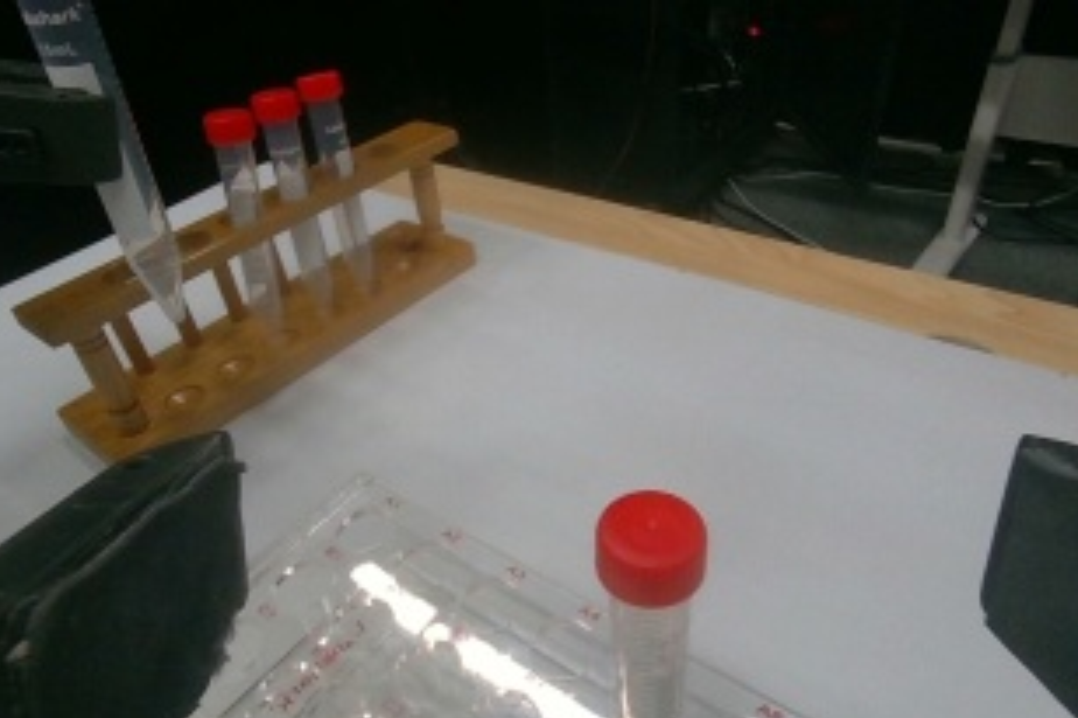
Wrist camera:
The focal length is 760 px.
> Set the gripper width for the red cap near column 652, row 527: how wide is it?
Options: 34mm | 20mm | 57mm
20mm
> What depth would a depth sensor at the camera report for the wooden rack?
Options: 1657mm | 379mm | 181mm | 793mm
379mm
> Quick check: how far is the wooden rack near column 166, row 397 from the red cap near column 652, row 527?
Options: 88mm | 316mm | 167mm | 598mm
316mm
